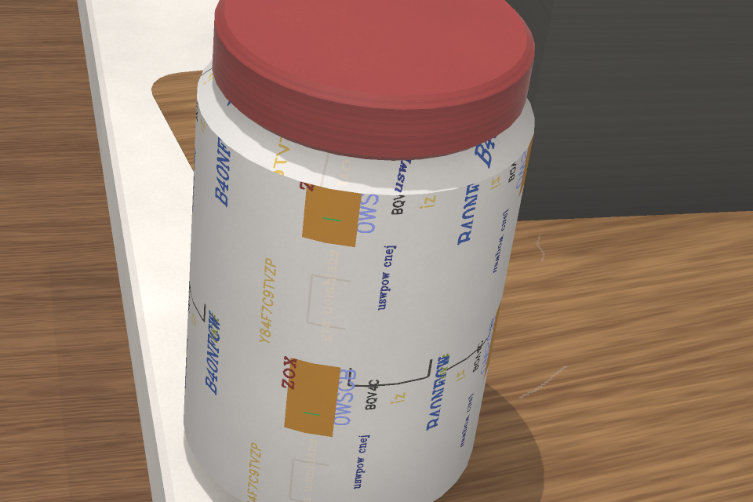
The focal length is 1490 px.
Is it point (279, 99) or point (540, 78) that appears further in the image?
point (540, 78)

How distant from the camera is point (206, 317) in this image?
33.7cm

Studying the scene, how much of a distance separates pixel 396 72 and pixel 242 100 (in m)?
0.03

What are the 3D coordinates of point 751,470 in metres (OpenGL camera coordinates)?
(0.099, -0.058, -0.392)

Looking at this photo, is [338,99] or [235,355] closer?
[338,99]

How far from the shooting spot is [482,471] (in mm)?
381

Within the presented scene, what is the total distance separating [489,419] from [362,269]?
0.10m

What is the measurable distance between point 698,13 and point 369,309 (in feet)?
0.60

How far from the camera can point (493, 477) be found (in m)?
0.38

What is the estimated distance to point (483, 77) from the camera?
0.30 meters

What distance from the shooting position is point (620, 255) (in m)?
0.47

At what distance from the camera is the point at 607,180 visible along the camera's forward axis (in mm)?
475

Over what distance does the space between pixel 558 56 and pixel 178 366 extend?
145mm

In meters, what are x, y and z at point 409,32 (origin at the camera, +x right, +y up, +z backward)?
(0.007, 0.046, -0.312)

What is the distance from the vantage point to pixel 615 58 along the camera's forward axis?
0.45m

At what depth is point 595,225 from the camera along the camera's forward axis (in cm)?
47.9

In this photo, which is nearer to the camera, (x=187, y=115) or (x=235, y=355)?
(x=235, y=355)
